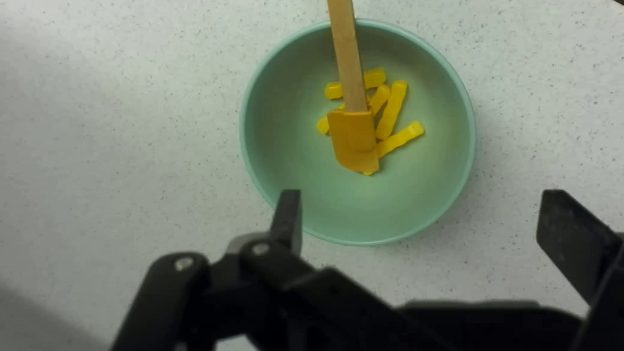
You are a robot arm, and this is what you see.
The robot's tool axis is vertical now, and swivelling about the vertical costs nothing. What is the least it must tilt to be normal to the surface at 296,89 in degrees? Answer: 58
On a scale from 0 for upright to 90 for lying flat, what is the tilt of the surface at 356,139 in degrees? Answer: 62
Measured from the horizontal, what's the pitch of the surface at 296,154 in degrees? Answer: 60
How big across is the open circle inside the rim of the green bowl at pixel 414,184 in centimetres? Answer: 16
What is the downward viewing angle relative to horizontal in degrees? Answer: 64
